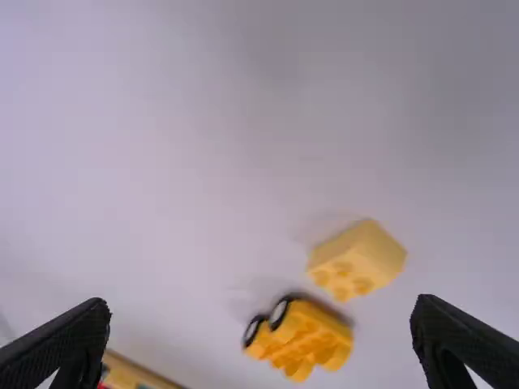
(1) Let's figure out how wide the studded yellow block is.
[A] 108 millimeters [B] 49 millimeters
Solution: B
